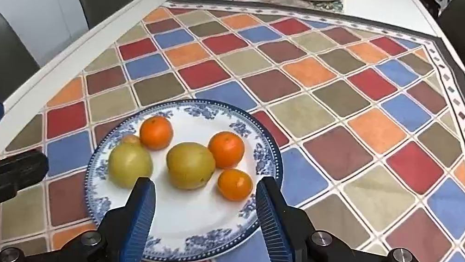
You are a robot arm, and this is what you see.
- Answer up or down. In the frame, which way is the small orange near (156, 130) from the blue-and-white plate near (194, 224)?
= up
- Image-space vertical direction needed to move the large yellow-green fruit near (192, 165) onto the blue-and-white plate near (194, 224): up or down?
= down
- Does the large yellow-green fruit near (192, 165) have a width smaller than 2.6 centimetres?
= No
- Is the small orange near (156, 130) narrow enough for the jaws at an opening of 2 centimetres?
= No
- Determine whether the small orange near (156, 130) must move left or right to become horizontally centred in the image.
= right
